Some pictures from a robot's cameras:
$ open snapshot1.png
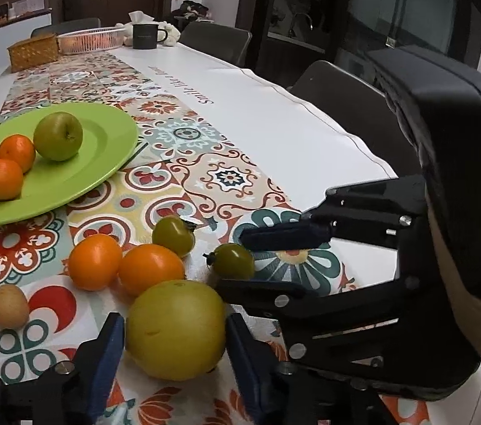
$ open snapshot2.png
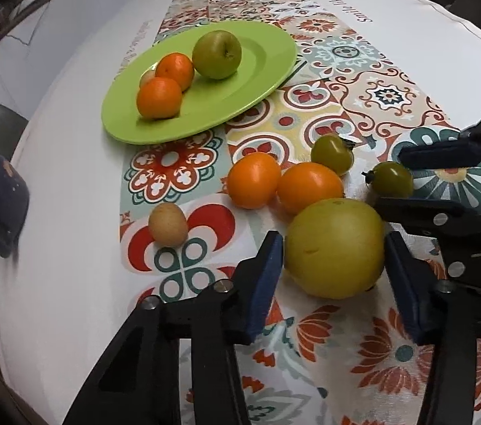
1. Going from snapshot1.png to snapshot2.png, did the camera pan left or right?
left
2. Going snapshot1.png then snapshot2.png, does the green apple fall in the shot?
no
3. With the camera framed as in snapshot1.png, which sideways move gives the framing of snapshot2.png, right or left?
left
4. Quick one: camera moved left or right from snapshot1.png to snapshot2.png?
left
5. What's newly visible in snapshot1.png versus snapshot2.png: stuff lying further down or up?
up
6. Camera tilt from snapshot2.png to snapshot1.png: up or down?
up
